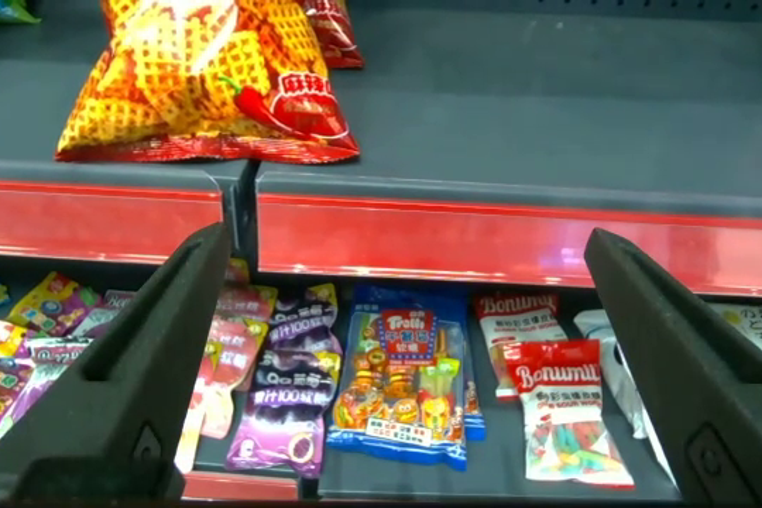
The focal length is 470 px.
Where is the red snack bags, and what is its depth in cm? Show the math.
Position in the image: (208, 85)
Edge pixels: (85, 81), (329, 81)
Size in the image = 329 - 85 = 244 px
Real size ~ 10.6 cm
Depth = focal length * real size / size in the image = 470 * 10.6 / 244 = 20.4 cm
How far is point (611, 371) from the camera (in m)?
0.521
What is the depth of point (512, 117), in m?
0.256
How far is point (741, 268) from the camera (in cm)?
20.2
